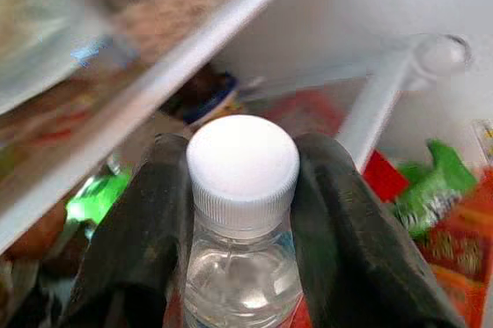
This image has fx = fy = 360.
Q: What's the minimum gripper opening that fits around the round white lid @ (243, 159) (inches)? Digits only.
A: 1.0
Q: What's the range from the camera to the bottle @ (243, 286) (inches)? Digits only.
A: 4.1
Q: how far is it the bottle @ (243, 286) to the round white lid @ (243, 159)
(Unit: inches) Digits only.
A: 1.7
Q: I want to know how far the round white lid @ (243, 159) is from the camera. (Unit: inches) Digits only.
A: 3.3
